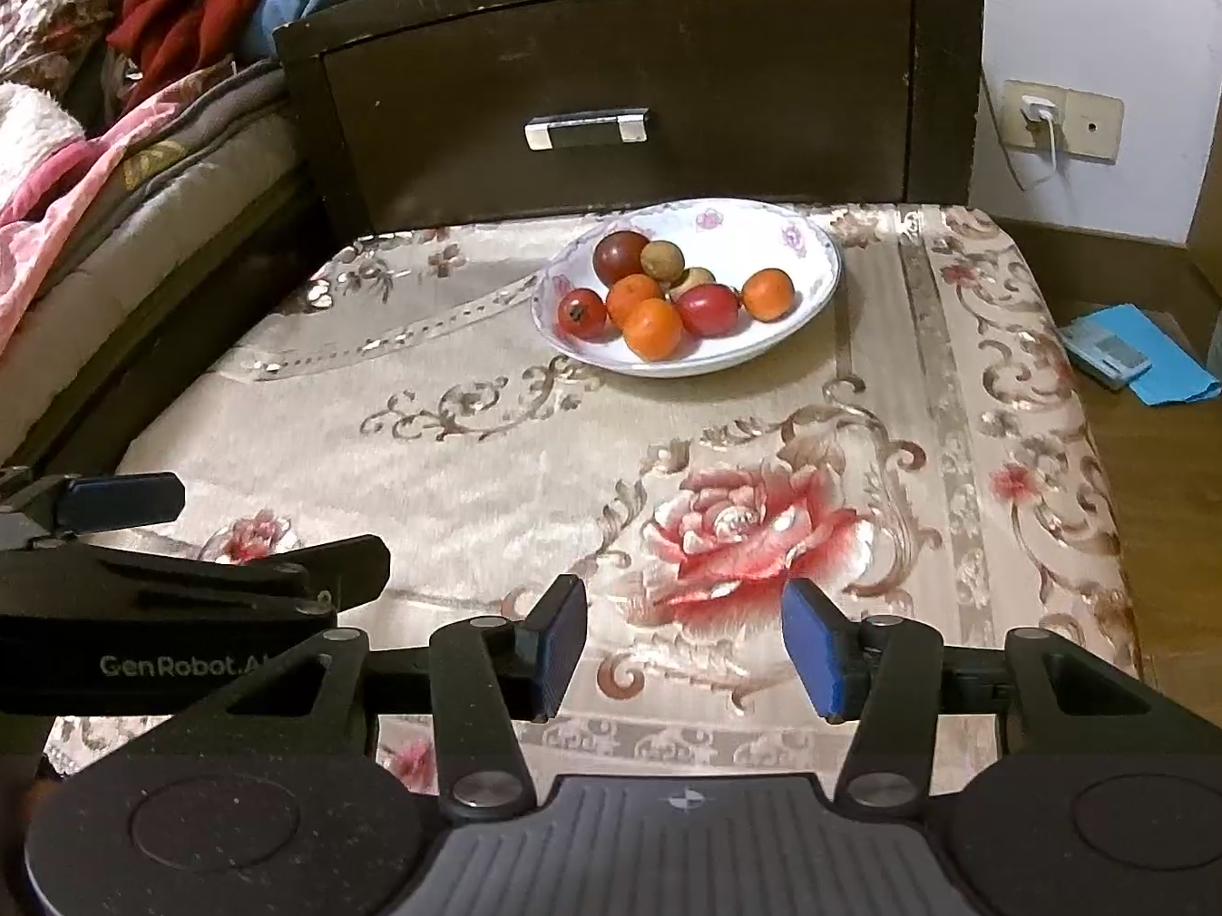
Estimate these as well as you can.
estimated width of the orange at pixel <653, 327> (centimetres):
3.1
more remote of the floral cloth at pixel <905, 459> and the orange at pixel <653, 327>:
orange
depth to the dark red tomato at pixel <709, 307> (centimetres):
36.0
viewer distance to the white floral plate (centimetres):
43.1
